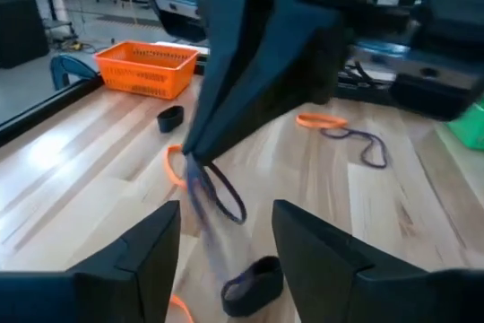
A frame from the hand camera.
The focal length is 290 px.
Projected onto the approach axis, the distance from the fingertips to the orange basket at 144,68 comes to 38.5 centimetres.
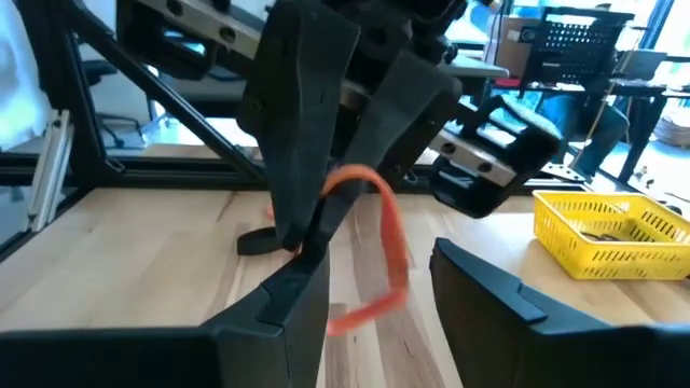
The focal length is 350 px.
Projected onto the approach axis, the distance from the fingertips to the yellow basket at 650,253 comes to 21.3 centimetres.
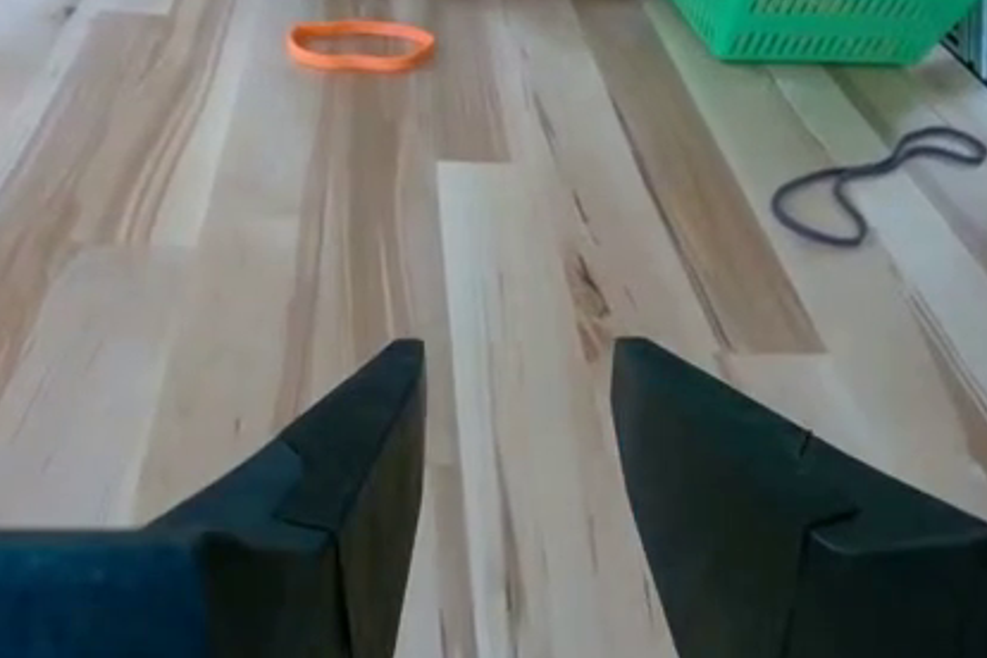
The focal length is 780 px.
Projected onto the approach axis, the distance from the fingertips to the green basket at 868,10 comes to 32.1 centimetres.
